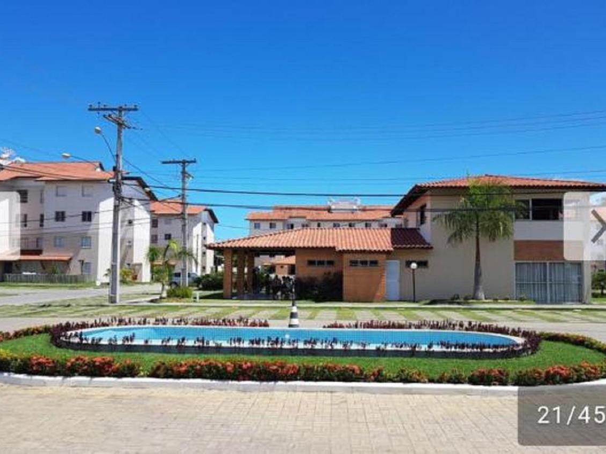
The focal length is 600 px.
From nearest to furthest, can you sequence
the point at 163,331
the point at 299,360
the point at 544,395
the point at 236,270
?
the point at 544,395, the point at 299,360, the point at 163,331, the point at 236,270

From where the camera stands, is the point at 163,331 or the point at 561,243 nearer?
the point at 163,331

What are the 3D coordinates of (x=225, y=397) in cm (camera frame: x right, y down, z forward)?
(-122, 267, 934)

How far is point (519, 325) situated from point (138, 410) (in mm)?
17294

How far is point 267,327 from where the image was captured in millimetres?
16688

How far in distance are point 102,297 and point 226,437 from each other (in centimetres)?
3470

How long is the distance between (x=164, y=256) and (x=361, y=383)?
30.2 metres

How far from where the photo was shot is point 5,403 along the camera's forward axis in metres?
8.82

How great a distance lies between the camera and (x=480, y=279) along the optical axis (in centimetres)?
3491

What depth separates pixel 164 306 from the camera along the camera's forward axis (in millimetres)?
31636

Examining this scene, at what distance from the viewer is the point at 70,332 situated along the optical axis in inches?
552

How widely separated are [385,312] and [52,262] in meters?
50.0

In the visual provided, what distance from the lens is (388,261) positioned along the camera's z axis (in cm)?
3657

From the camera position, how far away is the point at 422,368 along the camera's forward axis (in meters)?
10.7

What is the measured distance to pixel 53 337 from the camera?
13.2 m

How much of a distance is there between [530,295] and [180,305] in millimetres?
20440

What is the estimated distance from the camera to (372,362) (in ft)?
36.9

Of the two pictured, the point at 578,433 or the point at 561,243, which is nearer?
the point at 578,433

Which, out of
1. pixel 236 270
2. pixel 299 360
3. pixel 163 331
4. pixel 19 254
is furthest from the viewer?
pixel 19 254

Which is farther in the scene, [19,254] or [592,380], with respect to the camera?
[19,254]

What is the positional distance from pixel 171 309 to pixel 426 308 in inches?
505

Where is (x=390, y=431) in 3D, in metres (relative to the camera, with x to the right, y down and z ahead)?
(1.09, 2.56, 7.53)

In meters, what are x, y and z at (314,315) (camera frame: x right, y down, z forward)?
(0.48, 3.79, 25.76)
